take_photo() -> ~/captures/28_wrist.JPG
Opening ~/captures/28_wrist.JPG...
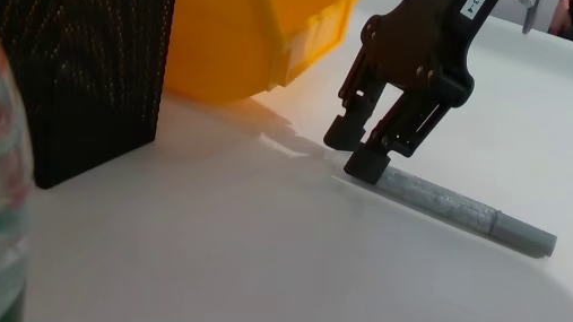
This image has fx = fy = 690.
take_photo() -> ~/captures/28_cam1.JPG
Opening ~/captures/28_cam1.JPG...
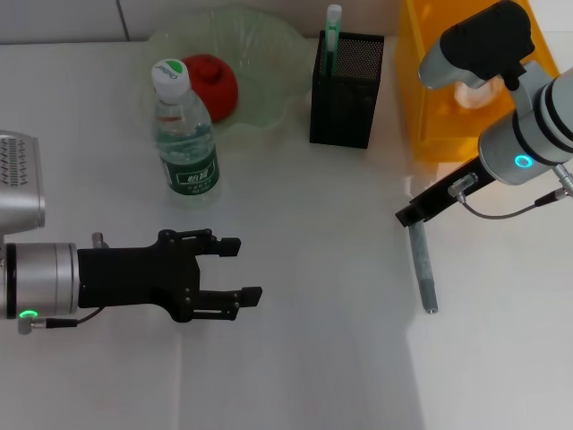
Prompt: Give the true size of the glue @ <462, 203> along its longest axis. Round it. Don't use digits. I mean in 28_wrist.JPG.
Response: ten centimetres

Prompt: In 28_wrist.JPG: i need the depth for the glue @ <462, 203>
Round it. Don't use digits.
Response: thirty-seven centimetres

